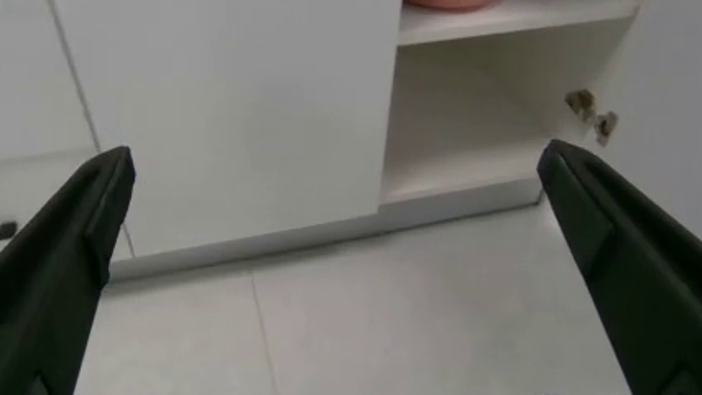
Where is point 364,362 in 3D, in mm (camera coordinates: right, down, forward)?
(18, 237, 780)

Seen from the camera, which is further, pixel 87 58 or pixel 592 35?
pixel 592 35

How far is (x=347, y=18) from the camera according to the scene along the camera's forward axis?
62.5 centimetres

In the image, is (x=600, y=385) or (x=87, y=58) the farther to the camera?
(x=600, y=385)

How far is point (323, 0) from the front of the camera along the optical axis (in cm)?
60.1

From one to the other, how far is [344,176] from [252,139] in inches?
5.98

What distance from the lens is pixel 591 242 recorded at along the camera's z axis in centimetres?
11.4

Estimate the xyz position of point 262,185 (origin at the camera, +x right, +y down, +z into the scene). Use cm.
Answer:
(-12.2, -1.7, 73.9)

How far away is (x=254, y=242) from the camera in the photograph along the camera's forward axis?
86.6 cm

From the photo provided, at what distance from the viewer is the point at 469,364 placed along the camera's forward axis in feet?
2.60

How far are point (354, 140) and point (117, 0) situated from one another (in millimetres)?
340

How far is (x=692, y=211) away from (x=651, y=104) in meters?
0.16

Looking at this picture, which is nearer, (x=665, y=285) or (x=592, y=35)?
(x=665, y=285)

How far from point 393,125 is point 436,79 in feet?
0.56

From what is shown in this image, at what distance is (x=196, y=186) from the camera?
0.71m

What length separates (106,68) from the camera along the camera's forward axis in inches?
22.71

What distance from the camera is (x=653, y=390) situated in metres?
0.10

